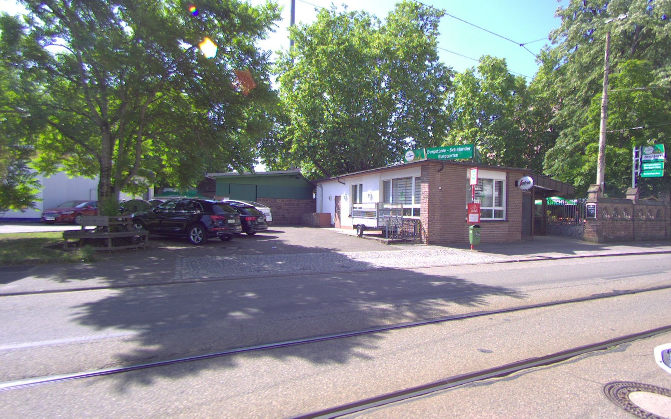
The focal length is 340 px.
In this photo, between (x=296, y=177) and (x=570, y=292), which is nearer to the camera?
(x=570, y=292)

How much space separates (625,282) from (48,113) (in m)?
15.7

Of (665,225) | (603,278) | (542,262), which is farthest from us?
(665,225)

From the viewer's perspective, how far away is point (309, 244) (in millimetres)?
12293

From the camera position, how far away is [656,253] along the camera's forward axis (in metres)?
13.7

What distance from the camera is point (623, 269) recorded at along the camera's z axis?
30.5 feet

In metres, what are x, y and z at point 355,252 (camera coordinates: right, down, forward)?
(0.56, 1.26, 11.12)

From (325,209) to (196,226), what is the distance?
1172 centimetres

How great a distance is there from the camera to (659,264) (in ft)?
33.2

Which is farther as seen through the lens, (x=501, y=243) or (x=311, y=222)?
(x=311, y=222)

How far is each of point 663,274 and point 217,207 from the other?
13.3 meters

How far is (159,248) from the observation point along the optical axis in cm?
1046

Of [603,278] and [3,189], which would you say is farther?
[3,189]

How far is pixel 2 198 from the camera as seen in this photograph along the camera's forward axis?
1111 centimetres

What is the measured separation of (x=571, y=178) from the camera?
2249 cm

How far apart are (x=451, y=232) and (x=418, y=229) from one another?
1510 mm

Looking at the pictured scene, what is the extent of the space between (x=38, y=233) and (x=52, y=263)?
563 centimetres

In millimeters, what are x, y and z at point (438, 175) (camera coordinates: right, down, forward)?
(4274, -1494, 14642)

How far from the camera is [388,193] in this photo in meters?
17.3

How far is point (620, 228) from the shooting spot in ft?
61.7

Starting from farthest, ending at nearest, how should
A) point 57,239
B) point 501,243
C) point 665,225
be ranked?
point 665,225
point 501,243
point 57,239

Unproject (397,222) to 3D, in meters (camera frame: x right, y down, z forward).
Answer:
(2.62, 0.44, 15.11)

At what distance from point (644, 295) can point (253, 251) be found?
9.18 m
